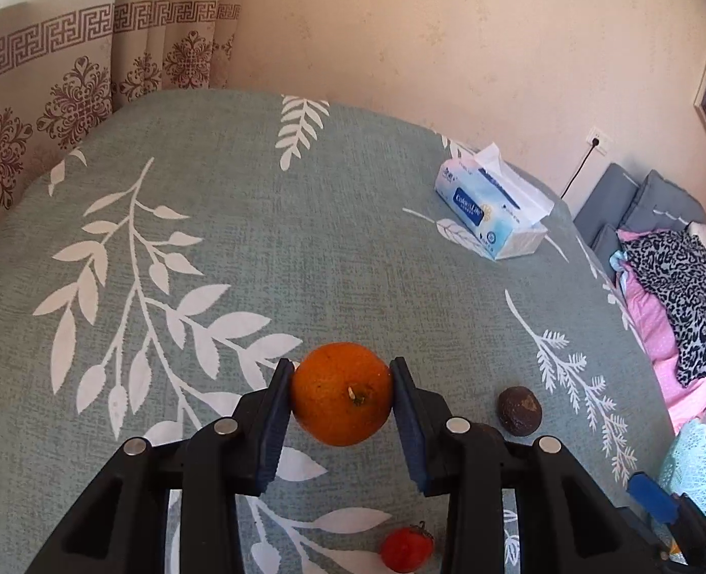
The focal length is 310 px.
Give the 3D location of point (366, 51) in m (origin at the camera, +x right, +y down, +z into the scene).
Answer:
(0.051, -0.749, 0.792)

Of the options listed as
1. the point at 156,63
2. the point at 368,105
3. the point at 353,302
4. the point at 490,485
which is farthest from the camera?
the point at 368,105

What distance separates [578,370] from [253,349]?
11.94 inches

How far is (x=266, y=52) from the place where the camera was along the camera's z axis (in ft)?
2.49

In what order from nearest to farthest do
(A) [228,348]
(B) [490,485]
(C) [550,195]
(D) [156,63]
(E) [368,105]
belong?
1. (B) [490,485]
2. (A) [228,348]
3. (D) [156,63]
4. (C) [550,195]
5. (E) [368,105]

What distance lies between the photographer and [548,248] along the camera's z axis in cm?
37.6

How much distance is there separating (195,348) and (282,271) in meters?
0.08

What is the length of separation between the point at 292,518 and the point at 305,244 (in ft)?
0.63

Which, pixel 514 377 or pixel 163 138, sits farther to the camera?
pixel 163 138

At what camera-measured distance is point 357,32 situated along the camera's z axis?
74.1 cm

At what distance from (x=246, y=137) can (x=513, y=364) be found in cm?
35.8

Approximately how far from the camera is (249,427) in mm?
76

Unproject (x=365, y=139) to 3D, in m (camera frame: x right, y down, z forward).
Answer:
(0.018, -0.189, 0.371)

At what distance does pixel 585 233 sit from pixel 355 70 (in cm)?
133.9

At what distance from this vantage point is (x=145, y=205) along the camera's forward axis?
21.2 cm

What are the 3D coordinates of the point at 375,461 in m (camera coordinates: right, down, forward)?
(0.013, 0.098, 0.157)

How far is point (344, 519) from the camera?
0.430 feet

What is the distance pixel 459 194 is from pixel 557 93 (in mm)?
1105

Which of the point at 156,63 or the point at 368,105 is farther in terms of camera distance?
the point at 368,105

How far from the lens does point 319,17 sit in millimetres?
692

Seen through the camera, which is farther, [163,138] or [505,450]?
[163,138]

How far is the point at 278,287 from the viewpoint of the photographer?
0.21m

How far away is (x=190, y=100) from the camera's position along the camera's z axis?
32.4cm
